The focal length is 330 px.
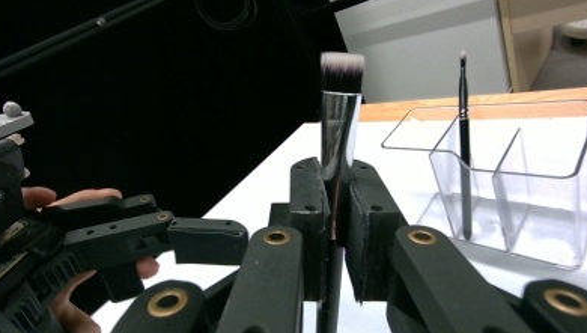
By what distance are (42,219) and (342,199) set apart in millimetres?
165

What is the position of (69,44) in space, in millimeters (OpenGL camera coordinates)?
(-699, 382, -1032)

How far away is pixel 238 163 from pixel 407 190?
1230 millimetres

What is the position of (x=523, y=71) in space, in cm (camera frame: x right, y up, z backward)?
(97.7, 40.4, -135.4)

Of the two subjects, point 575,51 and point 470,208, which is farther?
point 575,51

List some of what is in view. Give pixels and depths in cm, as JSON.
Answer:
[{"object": "makeup brush", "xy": [340, 113], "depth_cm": 8.8}]

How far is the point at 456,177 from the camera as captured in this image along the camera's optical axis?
0.769 ft

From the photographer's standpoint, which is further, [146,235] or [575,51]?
[575,51]

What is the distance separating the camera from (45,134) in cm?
102.9

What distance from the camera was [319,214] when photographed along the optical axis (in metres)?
0.077

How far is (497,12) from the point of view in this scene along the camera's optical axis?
3.957ft

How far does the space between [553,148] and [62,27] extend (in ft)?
4.215

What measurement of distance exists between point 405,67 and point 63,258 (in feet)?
5.412

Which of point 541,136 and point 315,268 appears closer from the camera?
point 315,268

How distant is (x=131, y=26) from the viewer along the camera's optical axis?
117.3cm

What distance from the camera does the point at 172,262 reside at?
461 millimetres

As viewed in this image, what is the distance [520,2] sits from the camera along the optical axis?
1160 mm

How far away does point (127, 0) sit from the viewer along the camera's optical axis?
114.5 centimetres
